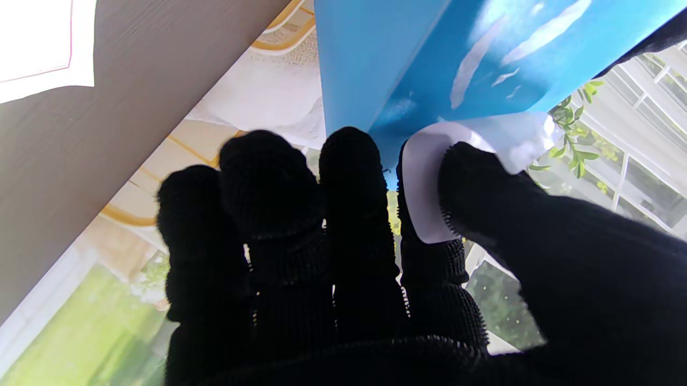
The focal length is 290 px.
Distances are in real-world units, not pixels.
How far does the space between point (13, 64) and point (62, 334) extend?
316 mm

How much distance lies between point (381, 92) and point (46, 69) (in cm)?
21.3

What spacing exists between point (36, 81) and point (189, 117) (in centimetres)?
22.3

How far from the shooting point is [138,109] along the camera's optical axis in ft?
0.957

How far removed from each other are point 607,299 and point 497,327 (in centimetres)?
43.2

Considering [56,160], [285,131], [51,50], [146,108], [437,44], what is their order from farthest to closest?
1. [285,131]
2. [146,108]
3. [56,160]
4. [51,50]
5. [437,44]

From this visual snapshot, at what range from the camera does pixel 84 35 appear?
181mm

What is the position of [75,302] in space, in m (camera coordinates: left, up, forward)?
(0.312, -0.128, 0.329)

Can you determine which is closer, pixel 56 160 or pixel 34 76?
pixel 34 76

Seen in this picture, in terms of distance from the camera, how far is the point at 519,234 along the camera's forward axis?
0.198 feet

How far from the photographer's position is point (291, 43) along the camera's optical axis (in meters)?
0.443

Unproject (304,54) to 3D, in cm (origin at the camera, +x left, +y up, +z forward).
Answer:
(6.9, 20.4, 44.2)

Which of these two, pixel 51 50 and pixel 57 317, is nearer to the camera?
pixel 51 50

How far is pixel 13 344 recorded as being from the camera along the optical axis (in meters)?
0.314

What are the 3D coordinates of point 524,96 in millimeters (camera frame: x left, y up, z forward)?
(-58, 32, 99)

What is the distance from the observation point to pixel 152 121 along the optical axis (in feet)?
1.085

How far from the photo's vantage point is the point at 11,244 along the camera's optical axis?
0.250 meters

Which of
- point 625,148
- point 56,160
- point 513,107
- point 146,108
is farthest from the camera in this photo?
point 625,148

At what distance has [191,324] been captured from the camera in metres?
0.084

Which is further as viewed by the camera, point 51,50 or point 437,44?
point 51,50

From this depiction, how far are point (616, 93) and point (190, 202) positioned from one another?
2.319ft

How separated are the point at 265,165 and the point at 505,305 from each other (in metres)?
0.454

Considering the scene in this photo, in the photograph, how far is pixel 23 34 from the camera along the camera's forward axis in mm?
150
